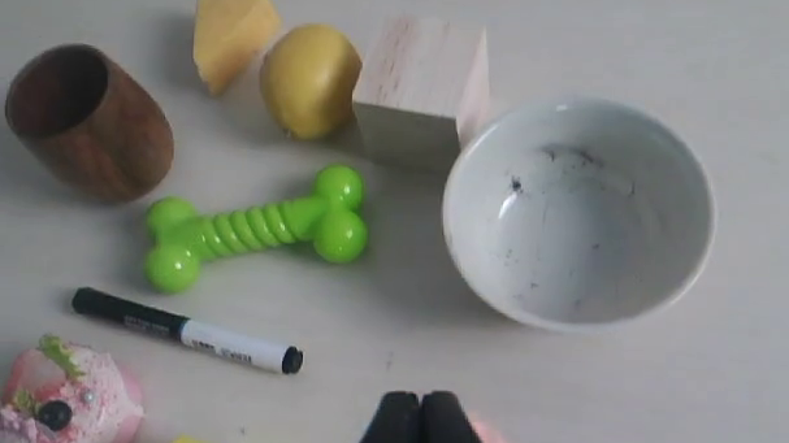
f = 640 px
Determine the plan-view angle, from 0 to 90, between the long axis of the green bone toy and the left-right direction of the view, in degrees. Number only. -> 6
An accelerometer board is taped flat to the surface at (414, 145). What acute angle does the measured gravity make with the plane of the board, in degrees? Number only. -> 2
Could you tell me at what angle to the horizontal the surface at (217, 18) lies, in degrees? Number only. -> 4
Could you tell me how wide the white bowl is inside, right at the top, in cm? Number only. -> 11.9
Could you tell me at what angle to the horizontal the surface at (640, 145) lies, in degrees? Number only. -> 67
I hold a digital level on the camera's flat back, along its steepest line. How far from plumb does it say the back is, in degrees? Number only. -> 61
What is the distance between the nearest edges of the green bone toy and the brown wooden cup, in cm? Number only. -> 2.5
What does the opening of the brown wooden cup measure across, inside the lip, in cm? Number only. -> 6.3
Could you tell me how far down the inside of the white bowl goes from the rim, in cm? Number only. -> 4.8
